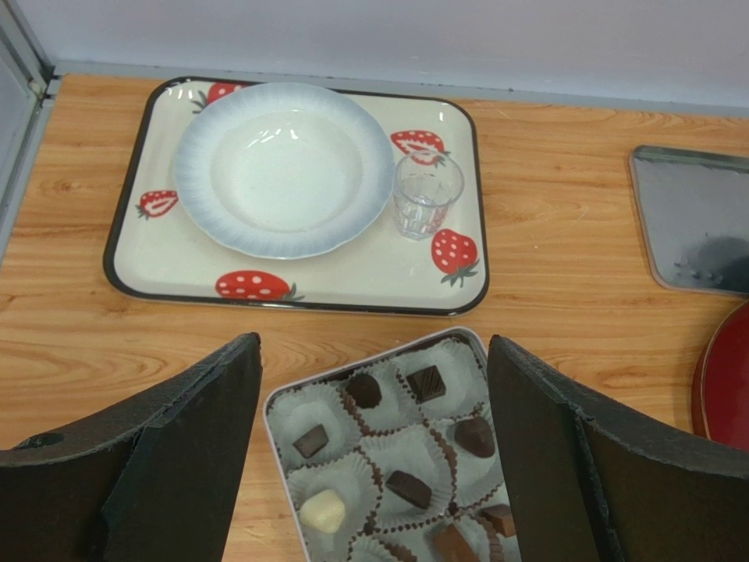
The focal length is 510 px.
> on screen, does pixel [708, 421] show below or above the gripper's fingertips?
Below
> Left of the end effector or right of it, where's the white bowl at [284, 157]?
left
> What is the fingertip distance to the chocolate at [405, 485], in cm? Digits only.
27.6
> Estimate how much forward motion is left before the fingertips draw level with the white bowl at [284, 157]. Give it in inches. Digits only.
13.8
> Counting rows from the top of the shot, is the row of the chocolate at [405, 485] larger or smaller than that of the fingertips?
Larger
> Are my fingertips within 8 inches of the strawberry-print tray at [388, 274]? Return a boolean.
False
